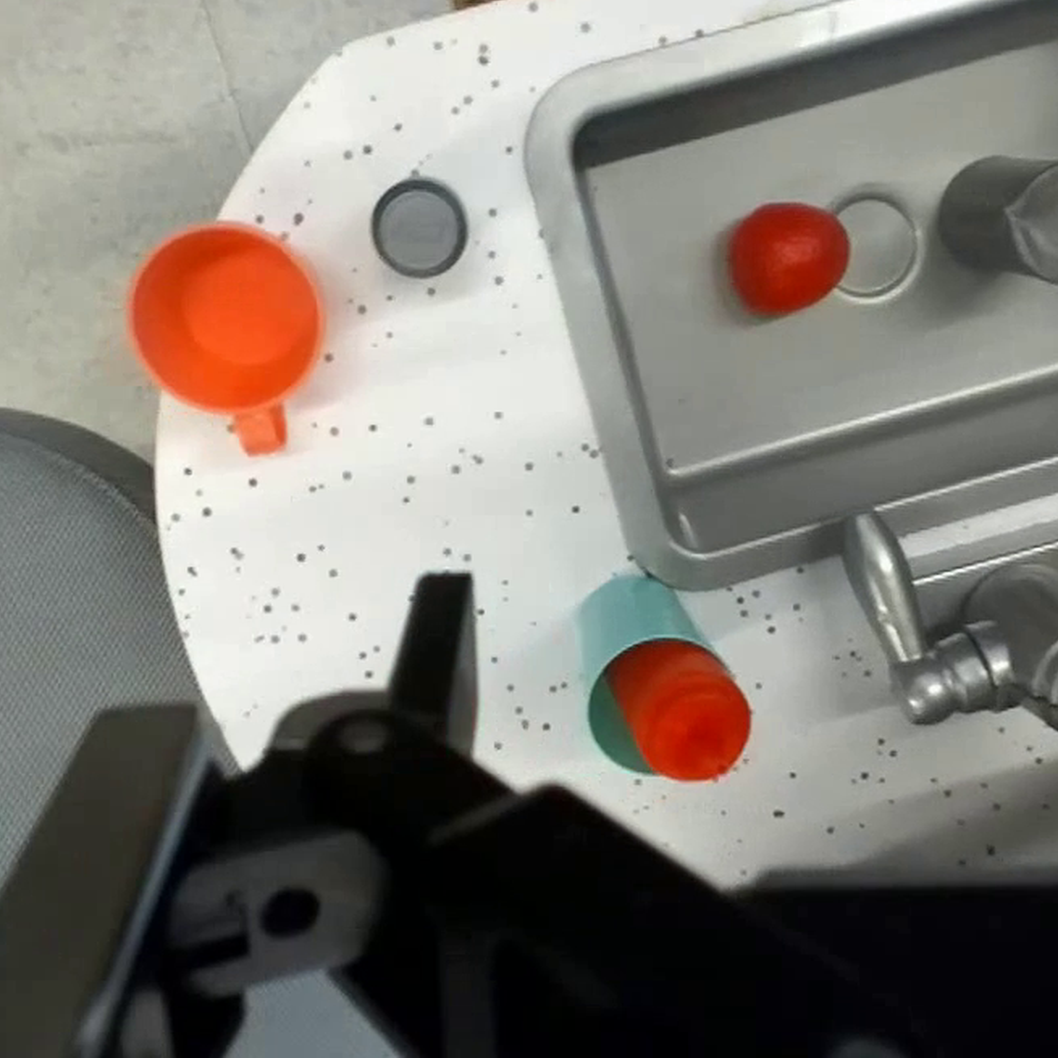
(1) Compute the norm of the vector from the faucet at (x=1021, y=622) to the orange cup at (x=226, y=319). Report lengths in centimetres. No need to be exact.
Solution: About 28 centimetres apart.
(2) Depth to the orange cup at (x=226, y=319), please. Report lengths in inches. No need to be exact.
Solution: Around 15 inches.
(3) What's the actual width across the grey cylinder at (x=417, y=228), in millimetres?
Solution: I'd estimate 27 millimetres.
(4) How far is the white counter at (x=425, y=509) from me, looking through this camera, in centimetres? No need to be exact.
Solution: 41 centimetres.
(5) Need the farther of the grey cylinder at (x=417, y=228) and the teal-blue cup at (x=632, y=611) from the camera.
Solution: The more distant is the teal-blue cup.
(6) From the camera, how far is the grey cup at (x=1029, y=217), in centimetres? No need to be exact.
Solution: It's 41 centimetres away.
